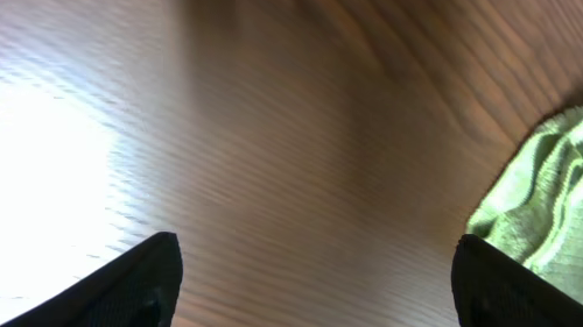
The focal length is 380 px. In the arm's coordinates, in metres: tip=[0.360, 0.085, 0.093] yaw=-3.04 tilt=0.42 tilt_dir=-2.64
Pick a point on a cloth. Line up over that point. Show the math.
Cloth: pixel (573, 205)
Going straight down, the gripper lands at: (230, 128)
Offset right in the picture ≈ 0.237 m
Offset up in the picture ≈ -0.079 m
Picture right, in the arm's axes = (cos(yaw), sin(yaw)) = (cos(-3.04), sin(-3.04)) = (-0.995, -0.101)
Picture up, in the arm's axes = (-sin(yaw), cos(yaw)) = (0.101, -0.995)
Move = offset right × picture right + offset up × picture up = 0.237 × (-0.995, -0.101) + (-0.079) × (0.101, -0.995) = (-0.244, 0.055) m
New position = tip + move = (0.360, 0.085) + (-0.244, 0.055) = (0.116, 0.140) m
Distance to move = √((-0.244)² + 0.055²) = 0.250 m
Lined up already (within 0.02 m)? 0.250 ≥ 0.02, so no
